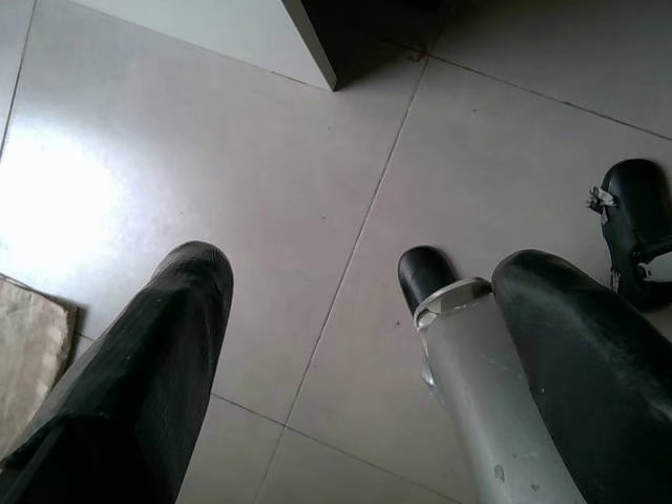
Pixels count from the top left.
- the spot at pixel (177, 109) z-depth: 63.2 cm
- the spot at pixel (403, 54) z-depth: 58.7 cm
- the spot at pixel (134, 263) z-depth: 67.1 cm
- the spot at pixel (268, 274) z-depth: 64.8 cm
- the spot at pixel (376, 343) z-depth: 64.0 cm
